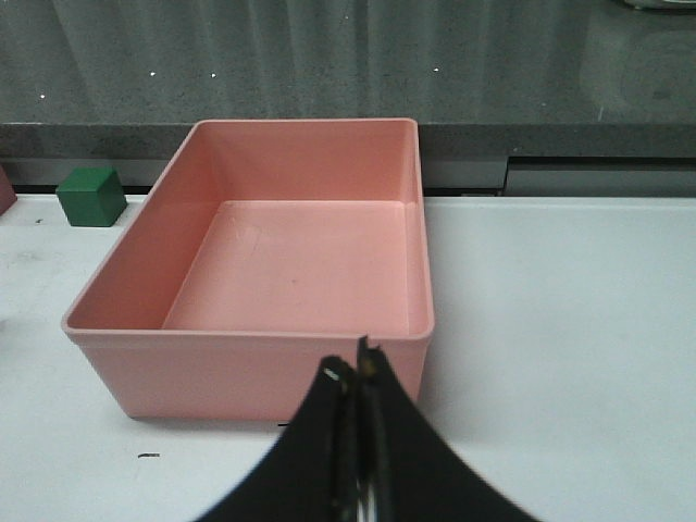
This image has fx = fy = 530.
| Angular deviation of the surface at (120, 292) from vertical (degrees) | 3 |
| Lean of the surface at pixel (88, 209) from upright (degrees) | 1 |
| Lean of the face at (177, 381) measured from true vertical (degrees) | 3 |
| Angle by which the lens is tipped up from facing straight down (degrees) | 51 |
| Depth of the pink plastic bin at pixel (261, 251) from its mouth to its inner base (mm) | 98 |
